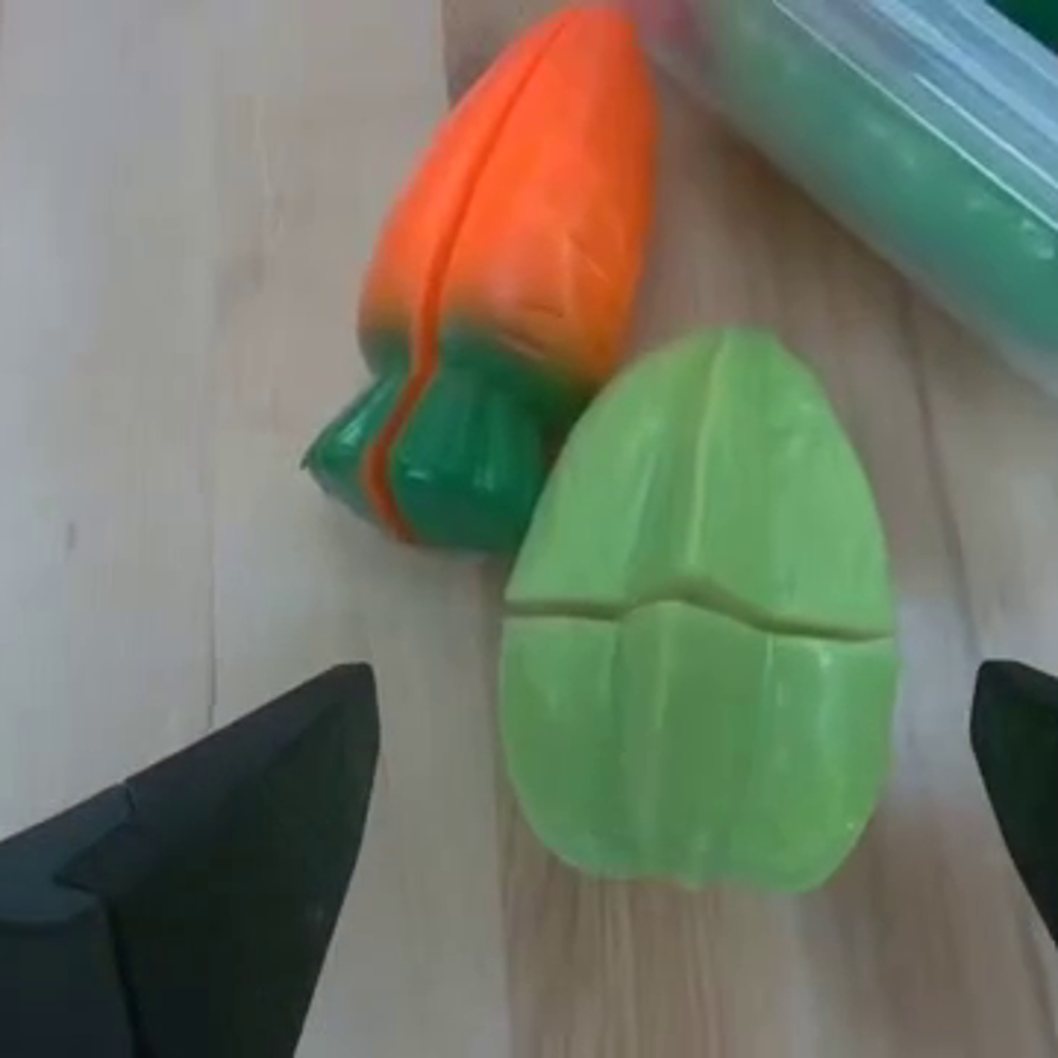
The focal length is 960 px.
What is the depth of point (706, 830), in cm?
11.3
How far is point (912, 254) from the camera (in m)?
0.154
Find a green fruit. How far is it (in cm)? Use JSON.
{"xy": [697, 650], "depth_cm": 11.7}
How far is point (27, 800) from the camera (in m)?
0.150
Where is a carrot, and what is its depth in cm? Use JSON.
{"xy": [509, 251], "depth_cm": 13.0}
